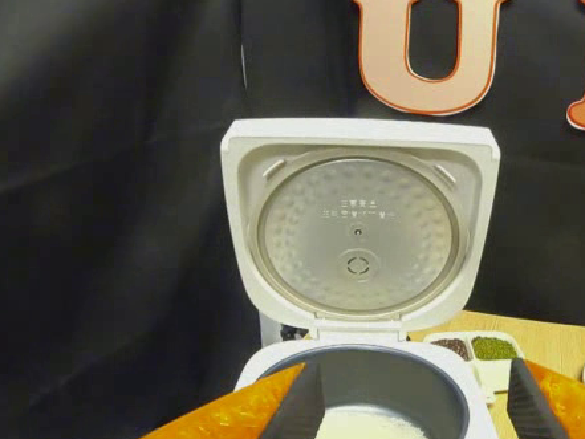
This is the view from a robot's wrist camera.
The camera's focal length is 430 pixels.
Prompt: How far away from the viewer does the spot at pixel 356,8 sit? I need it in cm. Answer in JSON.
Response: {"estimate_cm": 78.8}

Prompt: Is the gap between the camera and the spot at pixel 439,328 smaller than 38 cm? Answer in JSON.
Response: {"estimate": false}

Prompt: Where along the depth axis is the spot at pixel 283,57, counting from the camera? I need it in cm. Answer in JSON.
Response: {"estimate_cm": 92.1}

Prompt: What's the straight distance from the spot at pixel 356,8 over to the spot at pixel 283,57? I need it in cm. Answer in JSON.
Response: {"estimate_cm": 21.5}

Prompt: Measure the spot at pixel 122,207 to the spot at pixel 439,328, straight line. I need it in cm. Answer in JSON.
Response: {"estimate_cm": 61.0}

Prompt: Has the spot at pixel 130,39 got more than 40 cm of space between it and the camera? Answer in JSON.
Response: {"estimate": true}

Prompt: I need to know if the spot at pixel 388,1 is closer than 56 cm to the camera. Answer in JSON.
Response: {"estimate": false}

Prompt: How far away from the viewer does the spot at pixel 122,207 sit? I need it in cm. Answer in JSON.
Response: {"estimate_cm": 74.7}

